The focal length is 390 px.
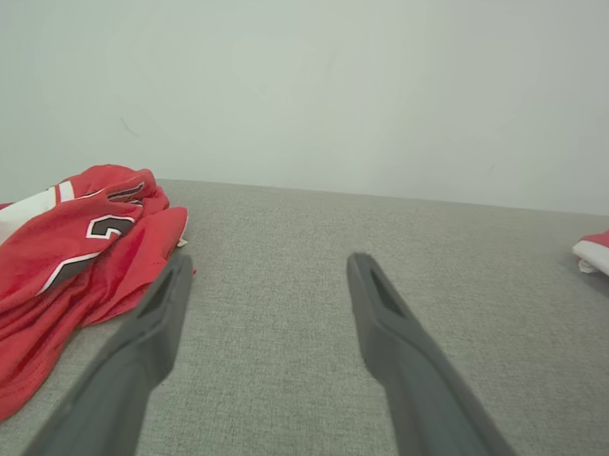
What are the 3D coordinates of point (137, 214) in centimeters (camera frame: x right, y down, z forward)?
(-12.7, -1.1, 28.6)

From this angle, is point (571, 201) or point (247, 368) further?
point (571, 201)

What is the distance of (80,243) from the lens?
0.800ft

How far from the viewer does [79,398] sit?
2.38 inches

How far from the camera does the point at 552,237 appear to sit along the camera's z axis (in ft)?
1.327

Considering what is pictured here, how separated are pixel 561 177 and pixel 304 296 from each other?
56.0 cm

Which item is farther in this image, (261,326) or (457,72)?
(457,72)

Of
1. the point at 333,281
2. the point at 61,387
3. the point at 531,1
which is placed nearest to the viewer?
the point at 61,387

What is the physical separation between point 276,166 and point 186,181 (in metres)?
0.192

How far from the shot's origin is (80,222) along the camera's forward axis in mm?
255

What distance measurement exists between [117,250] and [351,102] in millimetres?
452

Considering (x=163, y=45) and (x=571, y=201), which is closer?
(x=163, y=45)

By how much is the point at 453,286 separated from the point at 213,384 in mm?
196

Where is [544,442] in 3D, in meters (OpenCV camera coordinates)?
(0.125, 0.112, 0.202)

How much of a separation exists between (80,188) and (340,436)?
27.8 cm

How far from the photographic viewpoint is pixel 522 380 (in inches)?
9.22

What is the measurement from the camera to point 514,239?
39.0 cm

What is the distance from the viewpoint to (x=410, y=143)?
0.633 meters

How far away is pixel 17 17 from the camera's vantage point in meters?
0.562

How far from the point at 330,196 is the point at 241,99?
25.7cm

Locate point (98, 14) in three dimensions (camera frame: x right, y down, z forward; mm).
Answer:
(-305, -320, 561)

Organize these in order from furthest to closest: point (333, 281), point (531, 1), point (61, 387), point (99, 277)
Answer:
point (531, 1) > point (333, 281) > point (99, 277) > point (61, 387)

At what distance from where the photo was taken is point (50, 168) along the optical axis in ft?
2.189
